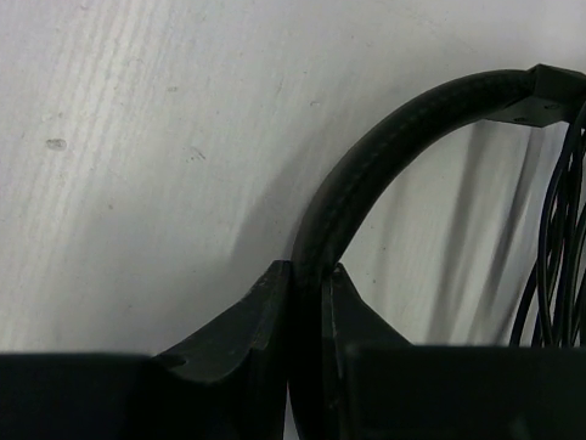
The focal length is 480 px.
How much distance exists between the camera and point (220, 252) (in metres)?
0.150

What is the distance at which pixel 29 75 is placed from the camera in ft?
0.436

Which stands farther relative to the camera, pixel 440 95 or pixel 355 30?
pixel 355 30

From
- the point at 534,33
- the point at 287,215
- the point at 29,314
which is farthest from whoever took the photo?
the point at 534,33

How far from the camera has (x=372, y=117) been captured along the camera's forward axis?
16.5 cm

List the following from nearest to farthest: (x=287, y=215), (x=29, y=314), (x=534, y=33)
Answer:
(x=29, y=314) < (x=287, y=215) < (x=534, y=33)

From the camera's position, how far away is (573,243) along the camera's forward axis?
149mm

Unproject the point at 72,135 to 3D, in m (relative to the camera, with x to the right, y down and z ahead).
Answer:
(-0.061, -0.024, 0.136)

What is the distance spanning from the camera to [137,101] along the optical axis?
0.464 feet

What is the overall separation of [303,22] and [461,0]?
0.217 ft

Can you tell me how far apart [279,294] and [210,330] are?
0.085 ft

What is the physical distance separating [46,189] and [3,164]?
12 millimetres

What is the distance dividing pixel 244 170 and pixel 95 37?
0.056 m

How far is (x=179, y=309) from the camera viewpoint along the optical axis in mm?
146

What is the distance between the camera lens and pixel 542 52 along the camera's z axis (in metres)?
0.189

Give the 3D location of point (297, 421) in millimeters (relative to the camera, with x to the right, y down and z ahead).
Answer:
(1, 54, 126)

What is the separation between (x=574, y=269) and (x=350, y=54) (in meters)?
0.104

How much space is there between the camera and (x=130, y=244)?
141 millimetres

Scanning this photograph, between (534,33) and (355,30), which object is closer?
(355,30)

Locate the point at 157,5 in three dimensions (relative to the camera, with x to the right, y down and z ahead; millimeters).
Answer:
(-40, -63, 143)

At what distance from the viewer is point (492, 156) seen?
0.596ft

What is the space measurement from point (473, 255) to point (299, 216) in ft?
0.239
